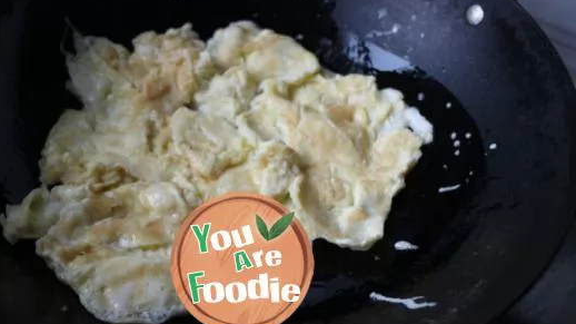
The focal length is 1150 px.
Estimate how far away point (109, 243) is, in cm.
47.6
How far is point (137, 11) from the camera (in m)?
0.564
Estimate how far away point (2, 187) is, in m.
0.493
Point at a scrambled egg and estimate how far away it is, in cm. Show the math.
Position in the image: (205, 155)
Edges: (1, 218), (411, 108)
Size in pixels = sqrt((411 - 1)^2 + (218 - 108)^2) = 424 px
True size: about 19.0 cm
Depth = focal length * true size / size in pixels = 1150 * 19.0 / 424 = 51.5 cm
